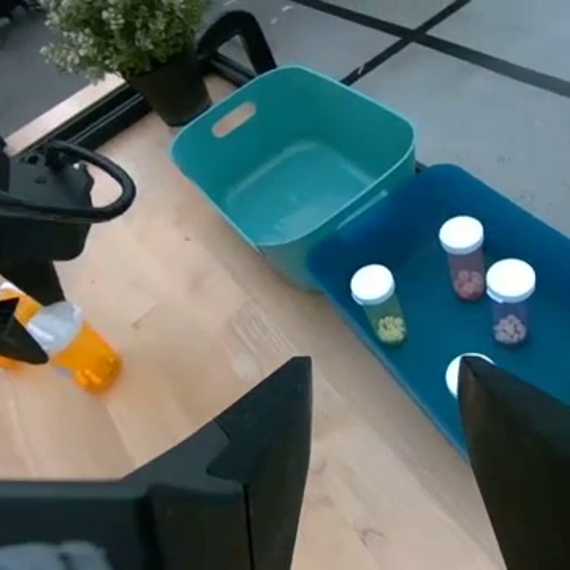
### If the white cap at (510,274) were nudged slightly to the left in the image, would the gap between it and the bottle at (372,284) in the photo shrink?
yes

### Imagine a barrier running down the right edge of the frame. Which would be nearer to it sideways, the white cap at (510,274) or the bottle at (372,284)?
the white cap

